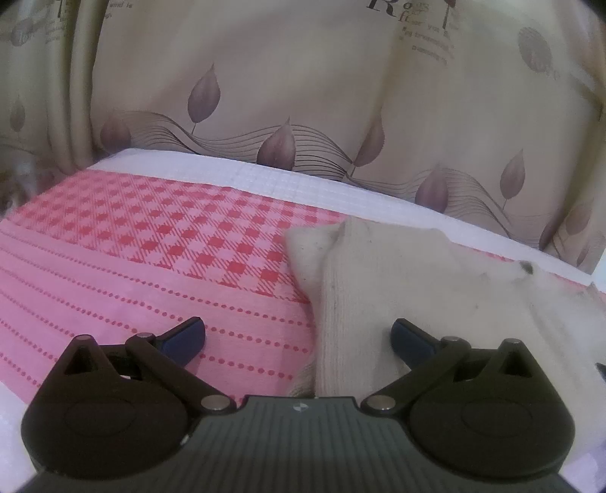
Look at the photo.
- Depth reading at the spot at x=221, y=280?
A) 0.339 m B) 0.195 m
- B
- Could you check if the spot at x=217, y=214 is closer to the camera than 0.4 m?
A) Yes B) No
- A
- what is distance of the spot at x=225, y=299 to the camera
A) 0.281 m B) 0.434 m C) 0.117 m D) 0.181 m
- D
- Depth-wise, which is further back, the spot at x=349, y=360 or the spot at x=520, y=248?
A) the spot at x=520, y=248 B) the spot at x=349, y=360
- A
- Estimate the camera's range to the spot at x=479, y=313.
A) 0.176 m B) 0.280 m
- A
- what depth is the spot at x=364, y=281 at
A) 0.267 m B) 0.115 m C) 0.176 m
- C
